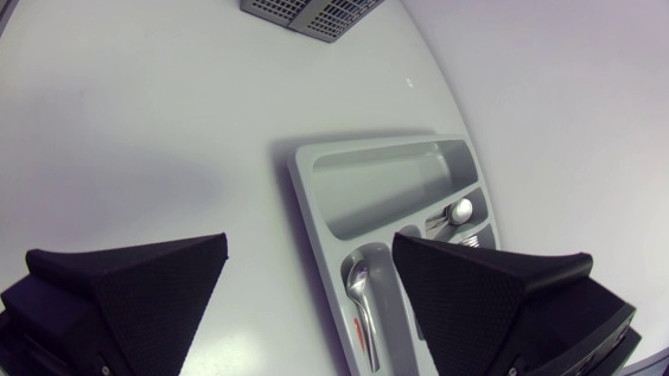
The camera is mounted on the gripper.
Looking at the point at (407,155) and the point at (437,247), the one further back is the point at (407,155).
Weighing the point at (374,336) against the point at (150,95) for camera distance, the nearer is the point at (150,95).
Given the point at (397,229) and the point at (272,252), the farther one from the lens is the point at (397,229).
The distance of the point at (271,224) from the point at (150,95) is about 14 cm.
The point at (271,224) is at a depth of 21 cm.
Taking depth into account, the point at (374,336) and the point at (397,229) are 11 cm apart.
Measured point to point, the point at (272,252) and the point at (407,155) are 23 cm apart.
